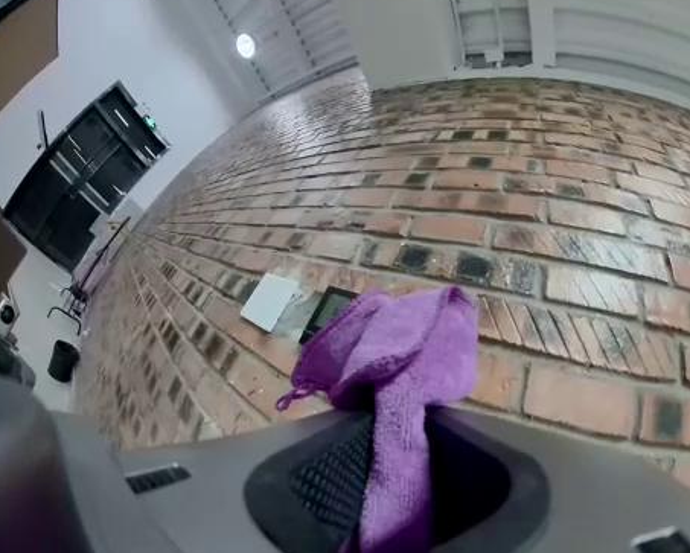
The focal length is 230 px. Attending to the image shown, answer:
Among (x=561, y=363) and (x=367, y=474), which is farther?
(x=561, y=363)

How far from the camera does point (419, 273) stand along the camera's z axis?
28.1 centimetres

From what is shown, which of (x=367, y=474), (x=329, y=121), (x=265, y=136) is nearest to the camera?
(x=367, y=474)

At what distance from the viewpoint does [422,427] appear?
7.9 centimetres

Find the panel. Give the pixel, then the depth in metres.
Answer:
[326,313], 0.300 metres

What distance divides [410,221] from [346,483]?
334 mm

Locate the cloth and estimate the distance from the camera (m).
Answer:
[401,361], 0.087 m

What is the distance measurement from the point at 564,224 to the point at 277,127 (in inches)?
67.20

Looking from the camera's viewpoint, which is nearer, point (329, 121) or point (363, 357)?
point (363, 357)

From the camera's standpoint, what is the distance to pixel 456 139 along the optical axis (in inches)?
16.85

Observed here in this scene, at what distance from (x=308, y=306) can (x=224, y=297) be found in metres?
0.243

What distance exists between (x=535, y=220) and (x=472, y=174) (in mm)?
149

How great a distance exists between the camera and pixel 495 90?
520 millimetres

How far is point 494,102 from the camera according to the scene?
0.471m

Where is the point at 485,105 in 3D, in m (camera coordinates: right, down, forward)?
(0.357, -0.485, 0.477)

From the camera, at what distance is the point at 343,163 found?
1.892 feet

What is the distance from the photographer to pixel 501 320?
19.7 centimetres

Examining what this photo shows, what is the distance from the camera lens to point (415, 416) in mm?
78

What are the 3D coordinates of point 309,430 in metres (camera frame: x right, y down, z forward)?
(-0.014, 0.053, 0.072)
